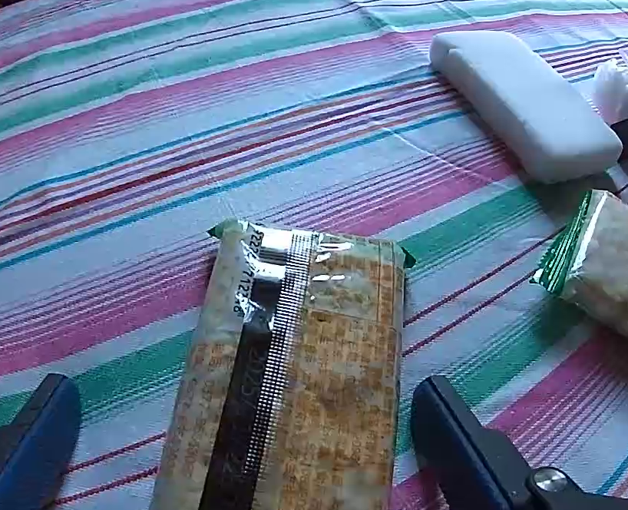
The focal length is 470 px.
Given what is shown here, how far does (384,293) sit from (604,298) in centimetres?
8.0

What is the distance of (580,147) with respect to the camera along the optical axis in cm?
17.4

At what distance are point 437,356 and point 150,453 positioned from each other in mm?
81

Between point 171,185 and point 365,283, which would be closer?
point 365,283

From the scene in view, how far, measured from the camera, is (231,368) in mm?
102

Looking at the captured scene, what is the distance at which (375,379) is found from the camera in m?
0.105

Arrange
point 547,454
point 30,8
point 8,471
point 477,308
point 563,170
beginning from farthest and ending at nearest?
point 30,8
point 563,170
point 477,308
point 547,454
point 8,471

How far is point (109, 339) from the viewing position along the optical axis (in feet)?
0.395

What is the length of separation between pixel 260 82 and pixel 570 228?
14.2 cm

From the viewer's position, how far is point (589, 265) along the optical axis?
138 millimetres

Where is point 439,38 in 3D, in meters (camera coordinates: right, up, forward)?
(0.067, 0.108, 0.216)

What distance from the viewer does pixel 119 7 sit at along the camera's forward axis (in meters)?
0.239

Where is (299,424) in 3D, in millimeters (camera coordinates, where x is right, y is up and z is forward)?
(-2, -36, 96)

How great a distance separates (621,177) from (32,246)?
0.253m

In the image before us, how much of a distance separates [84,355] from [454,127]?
169mm

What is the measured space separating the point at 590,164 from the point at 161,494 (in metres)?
0.198

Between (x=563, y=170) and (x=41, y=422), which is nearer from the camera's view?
(x=41, y=422)

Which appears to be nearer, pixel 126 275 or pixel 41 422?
pixel 41 422

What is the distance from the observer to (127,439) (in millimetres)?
105

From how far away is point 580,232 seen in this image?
0.486 ft

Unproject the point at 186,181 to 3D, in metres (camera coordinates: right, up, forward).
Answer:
(-0.044, 0.026, 0.159)

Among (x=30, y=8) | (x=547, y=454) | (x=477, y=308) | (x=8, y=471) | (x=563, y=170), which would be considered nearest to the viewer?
(x=8, y=471)

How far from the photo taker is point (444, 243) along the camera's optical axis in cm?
15.6
